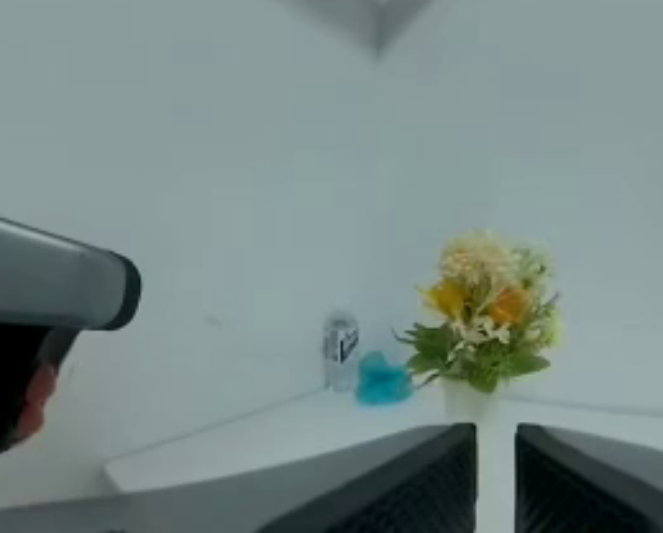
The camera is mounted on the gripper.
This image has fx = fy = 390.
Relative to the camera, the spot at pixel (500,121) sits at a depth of 0.716 m.
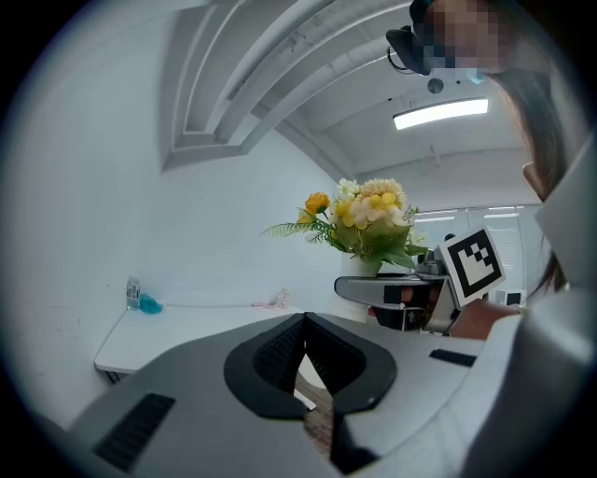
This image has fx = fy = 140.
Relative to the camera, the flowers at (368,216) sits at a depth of 0.161 m.
